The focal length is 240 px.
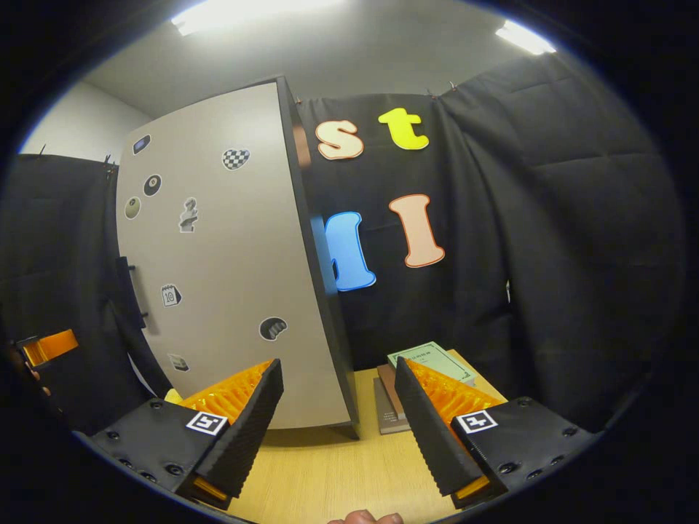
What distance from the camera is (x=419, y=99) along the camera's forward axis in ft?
2.89

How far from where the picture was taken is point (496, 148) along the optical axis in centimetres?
65.6

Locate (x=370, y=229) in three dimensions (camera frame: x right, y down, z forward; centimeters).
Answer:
(7.7, -13.5, 84.9)

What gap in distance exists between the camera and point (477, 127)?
2.300 feet

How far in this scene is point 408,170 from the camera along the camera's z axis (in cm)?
87.2

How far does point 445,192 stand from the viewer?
867 mm

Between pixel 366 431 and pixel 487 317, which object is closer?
pixel 366 431

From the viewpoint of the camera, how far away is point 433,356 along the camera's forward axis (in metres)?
0.61

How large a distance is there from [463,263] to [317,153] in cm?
74.6

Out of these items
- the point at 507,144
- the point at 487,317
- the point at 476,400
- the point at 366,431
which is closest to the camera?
the point at 476,400

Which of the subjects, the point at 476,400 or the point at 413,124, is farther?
the point at 413,124

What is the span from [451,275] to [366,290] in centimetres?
35.6

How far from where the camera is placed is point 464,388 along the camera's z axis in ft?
0.31

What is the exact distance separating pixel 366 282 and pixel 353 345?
0.28m

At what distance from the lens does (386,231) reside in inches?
33.79

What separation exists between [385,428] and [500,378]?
2.188 feet

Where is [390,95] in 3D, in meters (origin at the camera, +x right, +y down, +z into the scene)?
(0.218, -0.942, 0.871)

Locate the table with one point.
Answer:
(322, 474)
